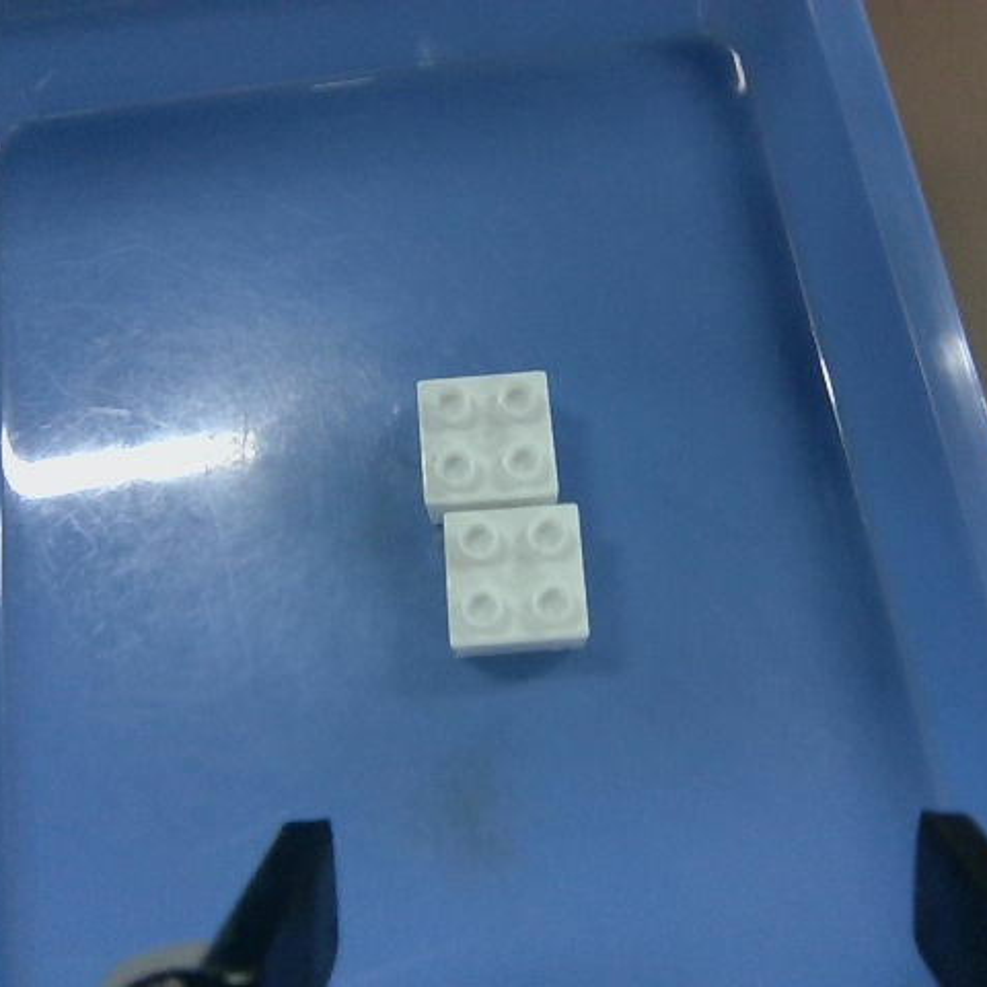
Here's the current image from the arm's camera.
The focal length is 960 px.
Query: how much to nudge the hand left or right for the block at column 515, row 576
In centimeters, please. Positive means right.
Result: -2.0
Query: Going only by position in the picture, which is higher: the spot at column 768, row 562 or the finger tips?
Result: the spot at column 768, row 562
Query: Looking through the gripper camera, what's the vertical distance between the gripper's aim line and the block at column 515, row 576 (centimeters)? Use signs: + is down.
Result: -3.1
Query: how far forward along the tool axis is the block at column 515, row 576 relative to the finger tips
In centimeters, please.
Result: 6.6
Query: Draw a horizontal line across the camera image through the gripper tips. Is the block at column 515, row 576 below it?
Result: no
